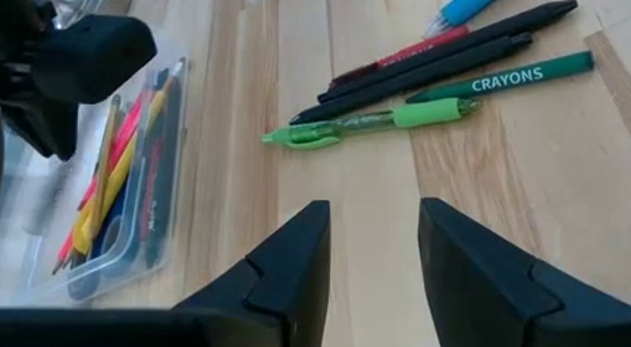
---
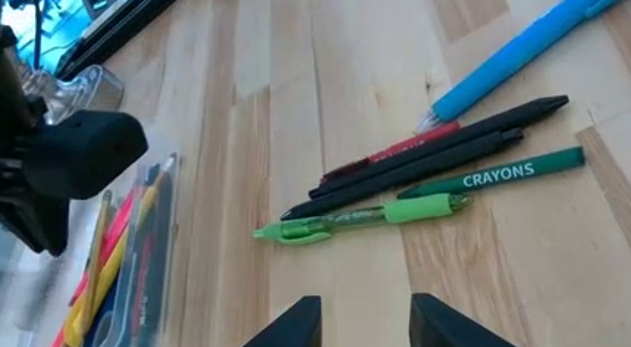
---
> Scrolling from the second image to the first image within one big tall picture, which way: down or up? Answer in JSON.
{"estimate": "down"}
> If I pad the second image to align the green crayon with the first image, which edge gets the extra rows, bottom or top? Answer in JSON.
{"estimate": "bottom"}
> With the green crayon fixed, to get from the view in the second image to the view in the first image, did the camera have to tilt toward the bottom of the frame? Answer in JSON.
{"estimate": "yes"}
